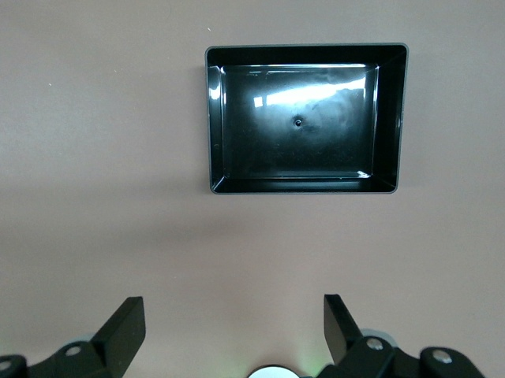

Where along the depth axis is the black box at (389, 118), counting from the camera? About 54.3 centimetres.
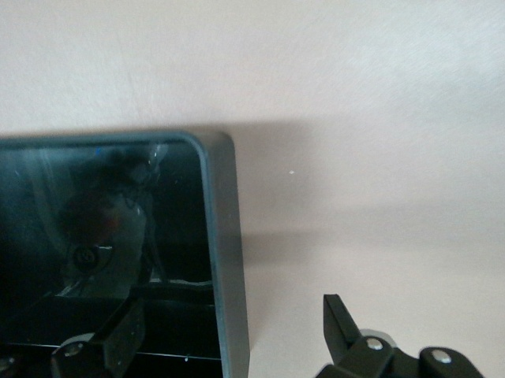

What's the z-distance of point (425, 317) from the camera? About 25.6 centimetres.
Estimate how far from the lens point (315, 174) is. About 23.6 centimetres.
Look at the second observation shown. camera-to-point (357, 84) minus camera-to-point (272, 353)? About -7.4 centimetres.
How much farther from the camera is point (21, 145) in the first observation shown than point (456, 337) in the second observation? 37.2 centimetres.
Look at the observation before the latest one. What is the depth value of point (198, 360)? About 72.4 centimetres.
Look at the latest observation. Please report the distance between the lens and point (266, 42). About 21.5 centimetres.
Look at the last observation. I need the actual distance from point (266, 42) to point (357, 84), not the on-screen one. About 7.1 centimetres.
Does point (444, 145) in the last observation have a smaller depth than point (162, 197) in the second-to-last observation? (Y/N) Y.
